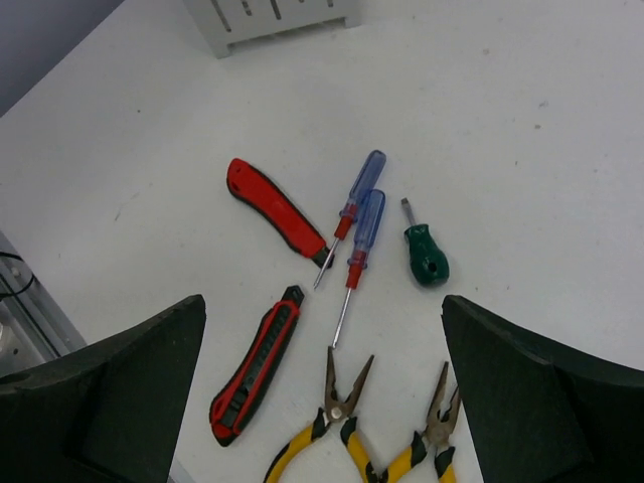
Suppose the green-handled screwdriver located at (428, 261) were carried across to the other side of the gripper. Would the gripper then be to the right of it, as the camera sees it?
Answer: yes
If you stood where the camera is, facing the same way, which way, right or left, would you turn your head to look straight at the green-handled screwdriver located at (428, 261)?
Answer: right
